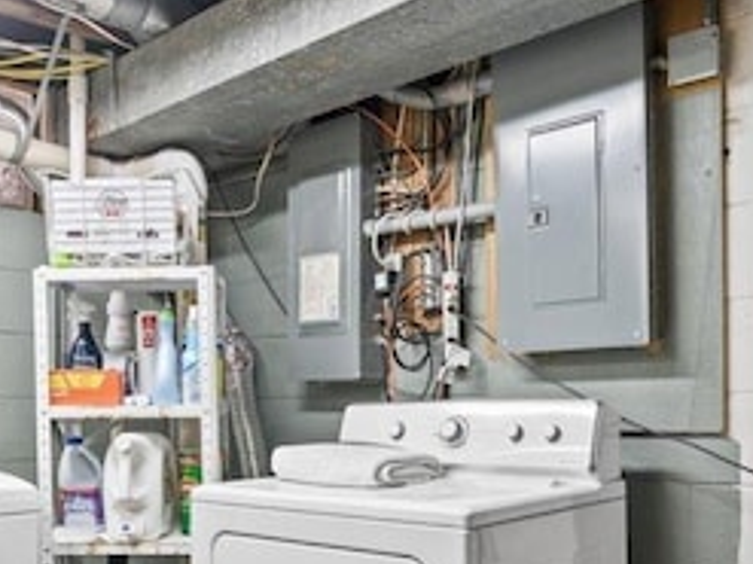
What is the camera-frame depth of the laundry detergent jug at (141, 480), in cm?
264.1
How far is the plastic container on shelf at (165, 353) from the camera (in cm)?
273.2
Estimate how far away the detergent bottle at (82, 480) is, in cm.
268.6
